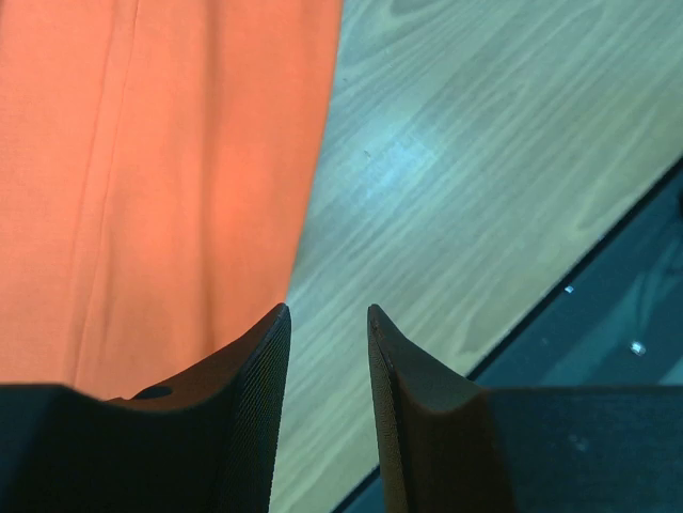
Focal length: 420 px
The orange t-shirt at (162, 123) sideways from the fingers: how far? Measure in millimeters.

About 75 millimeters left, I think.

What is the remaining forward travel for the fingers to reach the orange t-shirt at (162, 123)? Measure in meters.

Approx. 0.085 meters.

